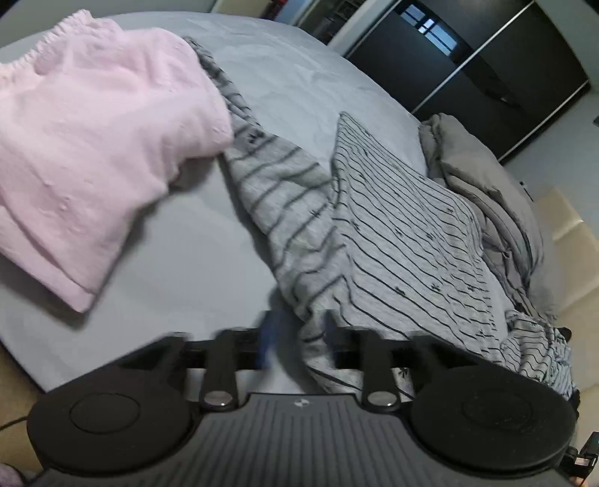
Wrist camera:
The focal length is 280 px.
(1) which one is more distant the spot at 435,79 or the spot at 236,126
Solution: the spot at 435,79
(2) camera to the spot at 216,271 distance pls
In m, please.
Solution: 0.220 m
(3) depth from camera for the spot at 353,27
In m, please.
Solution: 1.809 m
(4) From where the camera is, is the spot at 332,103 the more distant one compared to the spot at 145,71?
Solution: yes
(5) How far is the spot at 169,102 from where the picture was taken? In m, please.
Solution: 0.162 m
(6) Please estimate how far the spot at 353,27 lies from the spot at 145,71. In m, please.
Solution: 2.478 m
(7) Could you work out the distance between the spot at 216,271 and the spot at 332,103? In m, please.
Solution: 0.562 m
